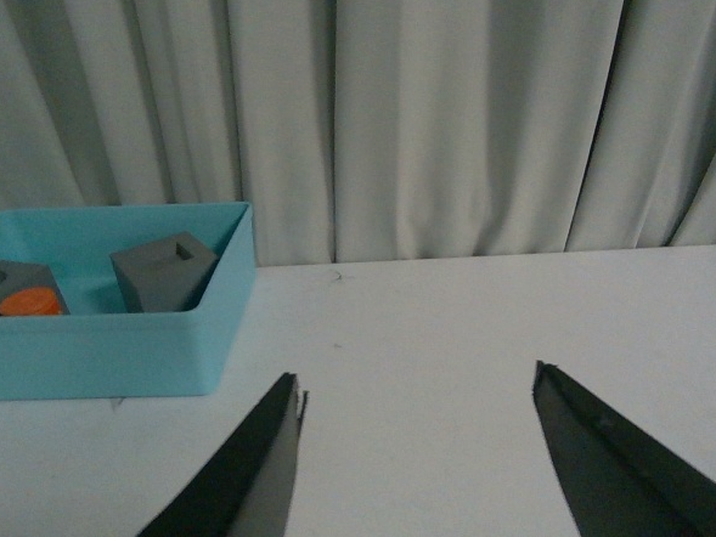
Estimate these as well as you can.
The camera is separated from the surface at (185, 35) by 48.2 cm.
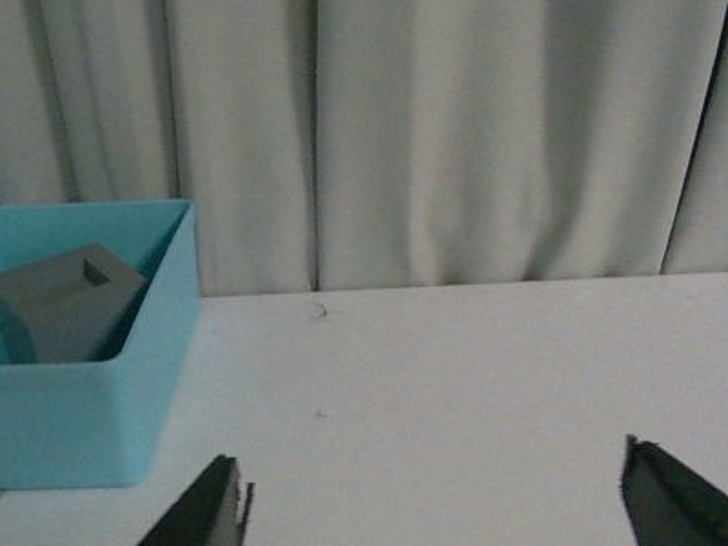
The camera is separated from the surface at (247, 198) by 61.0 cm.
